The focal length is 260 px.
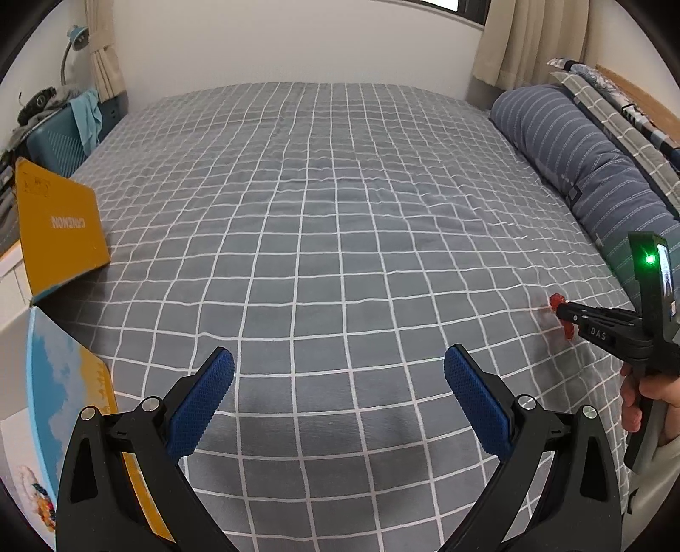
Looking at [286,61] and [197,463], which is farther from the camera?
[286,61]

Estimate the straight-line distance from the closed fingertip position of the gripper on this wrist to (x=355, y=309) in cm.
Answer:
13.0

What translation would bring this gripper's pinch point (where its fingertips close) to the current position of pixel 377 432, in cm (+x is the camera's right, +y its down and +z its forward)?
(3.2, 8.7, 5.1)

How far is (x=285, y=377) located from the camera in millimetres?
209

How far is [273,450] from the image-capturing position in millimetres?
167

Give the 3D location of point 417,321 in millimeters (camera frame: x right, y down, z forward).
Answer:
(80, 43, 253)

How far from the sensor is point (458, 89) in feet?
2.538

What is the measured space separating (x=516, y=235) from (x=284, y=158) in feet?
1.498

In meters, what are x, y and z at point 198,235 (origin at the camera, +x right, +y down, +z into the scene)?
(-0.188, -0.059, 0.315)

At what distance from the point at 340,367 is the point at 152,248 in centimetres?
29.8

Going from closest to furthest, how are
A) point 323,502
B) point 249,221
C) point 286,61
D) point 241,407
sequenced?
1. point 323,502
2. point 241,407
3. point 249,221
4. point 286,61

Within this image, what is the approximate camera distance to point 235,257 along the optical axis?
0.293 m

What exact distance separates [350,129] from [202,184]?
1.272 ft

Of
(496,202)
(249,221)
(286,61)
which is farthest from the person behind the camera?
(286,61)

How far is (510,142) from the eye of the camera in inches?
26.39

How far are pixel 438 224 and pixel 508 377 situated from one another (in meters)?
0.241

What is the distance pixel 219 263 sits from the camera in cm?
28.5

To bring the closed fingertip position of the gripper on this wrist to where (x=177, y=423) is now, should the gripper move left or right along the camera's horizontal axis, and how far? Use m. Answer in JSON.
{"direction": "left", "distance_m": 0.049}

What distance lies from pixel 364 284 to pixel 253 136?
49.2 centimetres

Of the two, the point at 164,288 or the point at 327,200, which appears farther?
the point at 327,200

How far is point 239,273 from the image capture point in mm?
278

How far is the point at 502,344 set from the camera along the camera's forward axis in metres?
0.237

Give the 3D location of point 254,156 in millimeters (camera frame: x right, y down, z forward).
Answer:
(-170, -250, 472)

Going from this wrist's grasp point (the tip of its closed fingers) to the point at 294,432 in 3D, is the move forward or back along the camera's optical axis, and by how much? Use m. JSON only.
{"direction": "forward", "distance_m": 0.047}

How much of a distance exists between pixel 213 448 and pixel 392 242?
0.995 feet

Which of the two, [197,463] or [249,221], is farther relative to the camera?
[249,221]

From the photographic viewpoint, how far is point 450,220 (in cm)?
37.8
